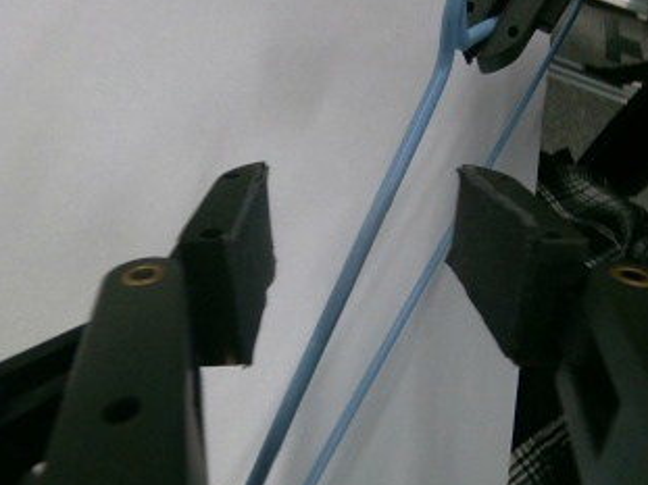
distance camera to point <513, 192>: 9.8 cm
distant one of point <238, 261>, point <388, 317>: Point <388, 317>
distance camera to point <76, 319>: 19.6 cm
point <524, 182> depth (from camera): 26.4 cm
lens-to-point <342, 221> distance: 23.5 cm
range point <263, 88> to point <342, 221>: 9.3 cm
depth to point <263, 88>: 26.1 cm
